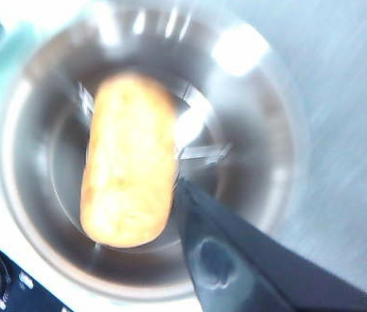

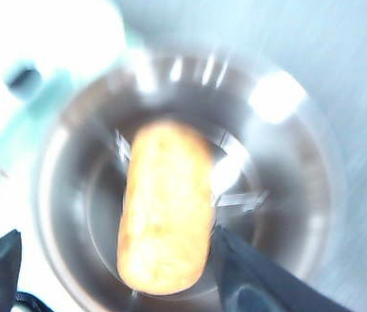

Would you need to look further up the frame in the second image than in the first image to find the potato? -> no
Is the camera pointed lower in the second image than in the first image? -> no
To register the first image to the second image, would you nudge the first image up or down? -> down
